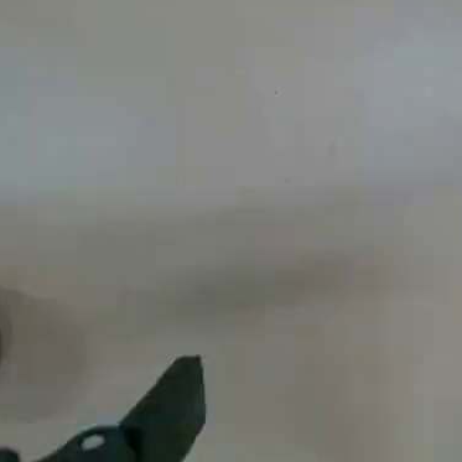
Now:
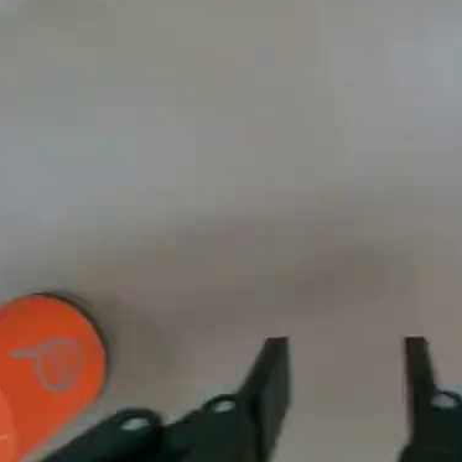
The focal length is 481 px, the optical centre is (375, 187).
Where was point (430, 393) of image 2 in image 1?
on the gripper
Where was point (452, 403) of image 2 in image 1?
on the gripper
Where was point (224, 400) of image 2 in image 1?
on the gripper
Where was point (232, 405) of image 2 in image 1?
on the gripper
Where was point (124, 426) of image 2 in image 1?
on the gripper
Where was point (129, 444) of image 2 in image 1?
on the gripper
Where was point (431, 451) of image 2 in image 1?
on the gripper
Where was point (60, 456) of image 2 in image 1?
on the gripper
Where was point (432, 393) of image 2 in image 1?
on the gripper
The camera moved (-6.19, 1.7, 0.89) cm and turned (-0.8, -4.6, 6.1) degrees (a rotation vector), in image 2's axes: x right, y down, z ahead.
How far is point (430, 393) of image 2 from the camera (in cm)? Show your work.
Match in image 1: it moves with the camera, so can't triangulate
Depth by eye ≈ 11.1 cm
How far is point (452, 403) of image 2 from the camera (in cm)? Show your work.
Match in image 1: it moves with the camera, so can't triangulate
Depth by eye ≈ 10.6 cm
